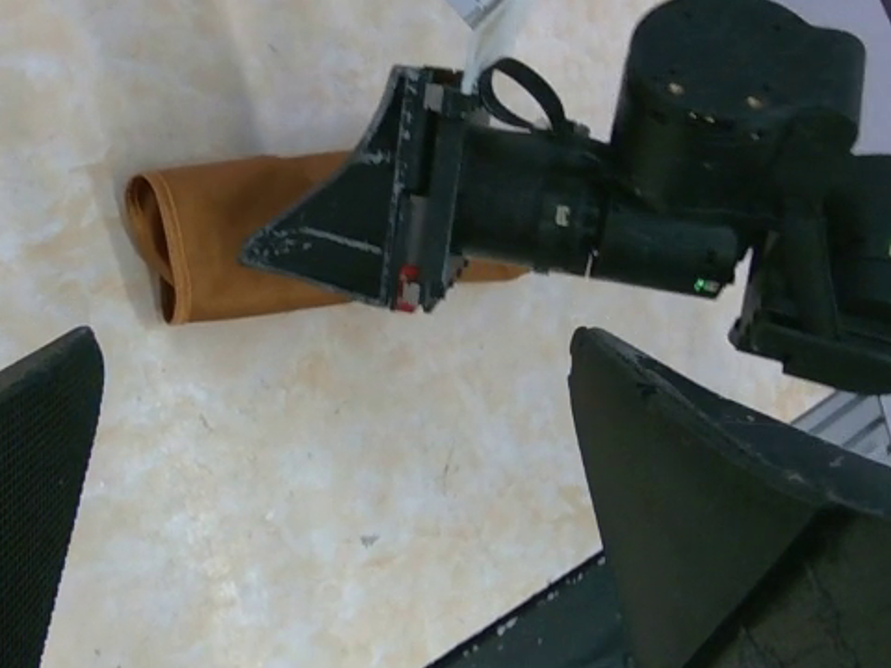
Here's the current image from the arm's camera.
the cloth at pixel (199, 206) depth along approach from the fingertips:
18 cm.
the cloth at pixel (199, 206) side-to-side offset relative to the gripper:
7 cm left.
